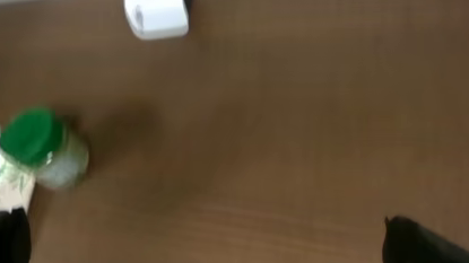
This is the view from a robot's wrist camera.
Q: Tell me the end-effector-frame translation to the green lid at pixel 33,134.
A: left by 18 cm, down by 12 cm, forward by 27 cm
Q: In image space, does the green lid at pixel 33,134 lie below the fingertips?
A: no
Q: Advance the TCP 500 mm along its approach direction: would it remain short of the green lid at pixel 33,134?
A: no
